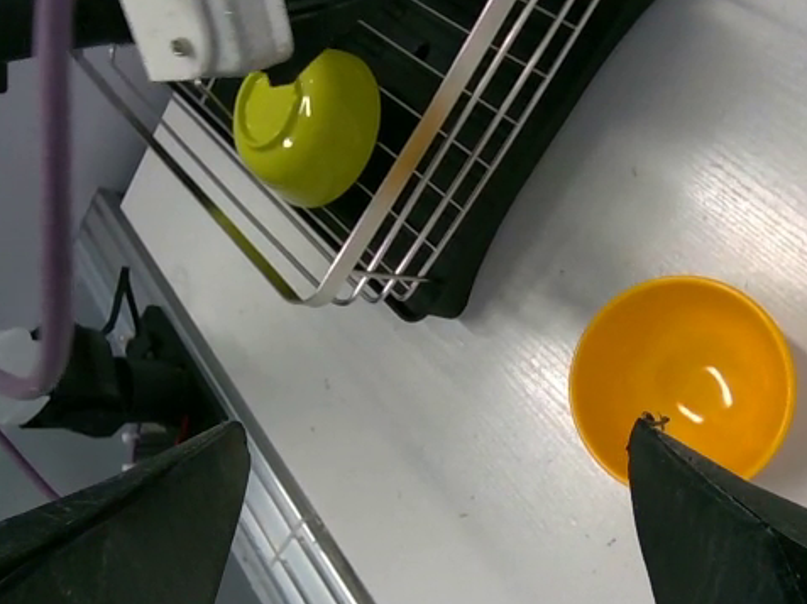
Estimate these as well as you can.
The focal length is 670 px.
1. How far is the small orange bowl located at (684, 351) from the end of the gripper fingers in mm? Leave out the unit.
251
